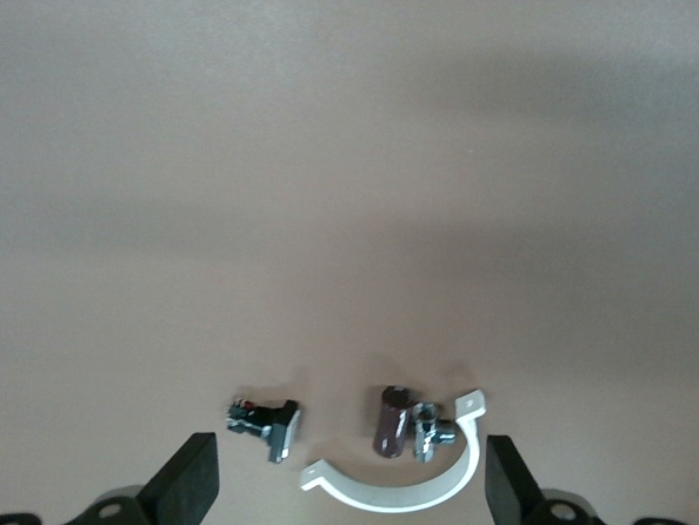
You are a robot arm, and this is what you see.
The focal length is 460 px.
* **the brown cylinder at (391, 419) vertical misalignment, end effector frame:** down by 0.071 m
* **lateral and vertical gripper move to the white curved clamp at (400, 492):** right by 0.031 m / down by 0.174 m
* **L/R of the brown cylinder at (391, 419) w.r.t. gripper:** right
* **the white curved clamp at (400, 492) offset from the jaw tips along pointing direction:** 0.288 m
